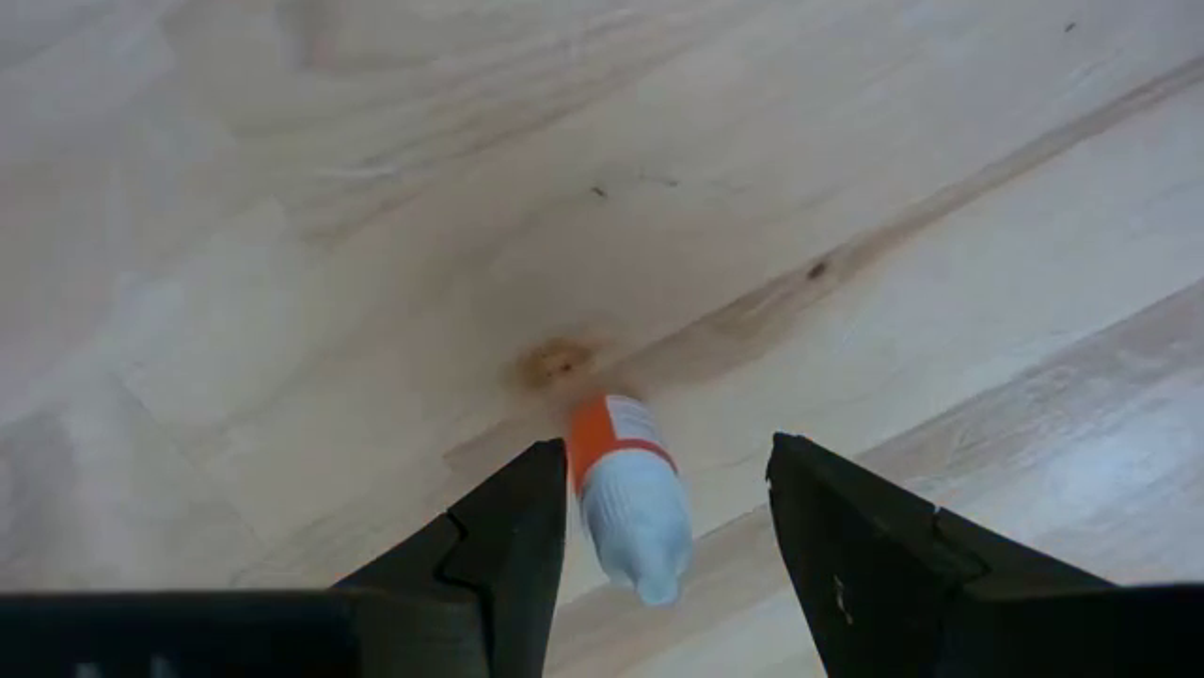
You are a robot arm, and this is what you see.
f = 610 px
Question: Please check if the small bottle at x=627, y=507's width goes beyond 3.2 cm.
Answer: No.

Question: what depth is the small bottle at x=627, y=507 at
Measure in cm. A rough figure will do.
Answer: 9 cm.

